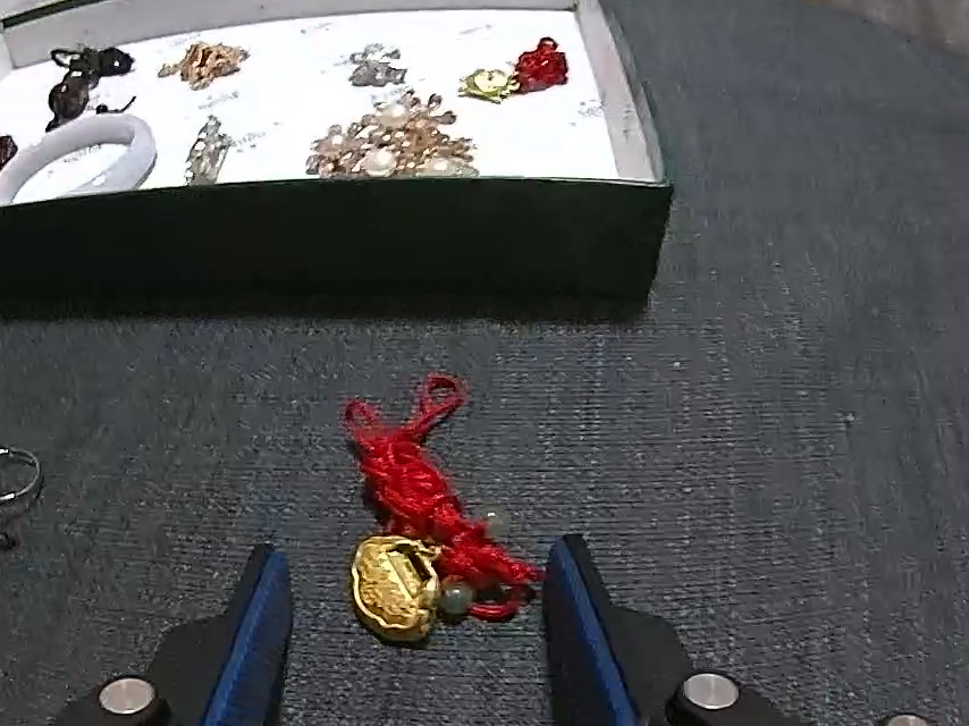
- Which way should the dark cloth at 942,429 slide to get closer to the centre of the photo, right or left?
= left
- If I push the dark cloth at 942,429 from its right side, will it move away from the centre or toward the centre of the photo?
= toward the centre
